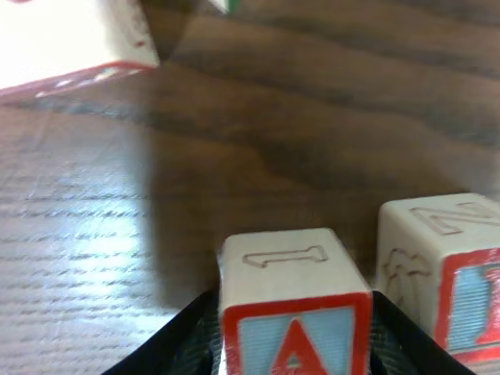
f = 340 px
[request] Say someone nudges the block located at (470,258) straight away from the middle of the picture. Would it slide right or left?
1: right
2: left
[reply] 1
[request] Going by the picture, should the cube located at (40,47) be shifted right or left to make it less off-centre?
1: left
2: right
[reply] 2
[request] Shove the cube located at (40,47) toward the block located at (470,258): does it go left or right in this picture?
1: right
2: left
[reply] 1
